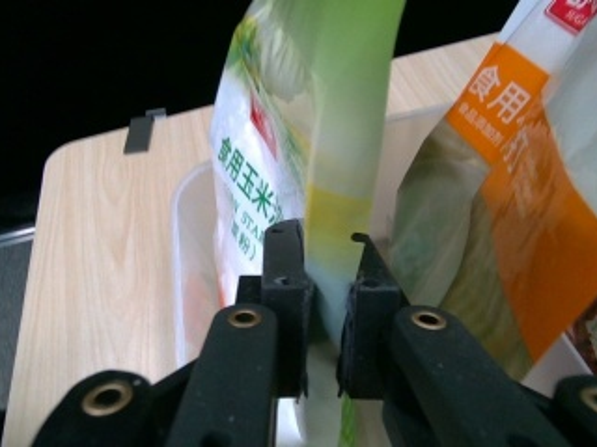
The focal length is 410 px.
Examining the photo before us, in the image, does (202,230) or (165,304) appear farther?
(165,304)

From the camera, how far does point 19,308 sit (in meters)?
0.99

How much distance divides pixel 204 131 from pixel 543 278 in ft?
1.00

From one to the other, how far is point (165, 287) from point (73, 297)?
0.06 meters

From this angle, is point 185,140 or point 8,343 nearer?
point 185,140

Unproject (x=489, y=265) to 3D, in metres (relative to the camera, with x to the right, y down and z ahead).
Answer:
(0.058, 0.013, 0.127)

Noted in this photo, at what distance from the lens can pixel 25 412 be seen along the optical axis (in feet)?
0.73

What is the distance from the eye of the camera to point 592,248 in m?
0.09

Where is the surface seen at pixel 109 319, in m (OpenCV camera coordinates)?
(-0.123, 0.062, 0.254)

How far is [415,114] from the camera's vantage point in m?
0.21

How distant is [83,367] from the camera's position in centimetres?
23.6

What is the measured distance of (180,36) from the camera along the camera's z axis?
0.75 meters

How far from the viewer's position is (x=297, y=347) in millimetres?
76

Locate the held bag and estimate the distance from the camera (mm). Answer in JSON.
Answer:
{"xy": [547, 187], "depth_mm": 104}

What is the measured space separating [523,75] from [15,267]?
125.8 centimetres

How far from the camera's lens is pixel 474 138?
174mm

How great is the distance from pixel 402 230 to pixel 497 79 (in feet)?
0.26

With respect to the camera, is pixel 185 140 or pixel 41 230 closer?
pixel 41 230
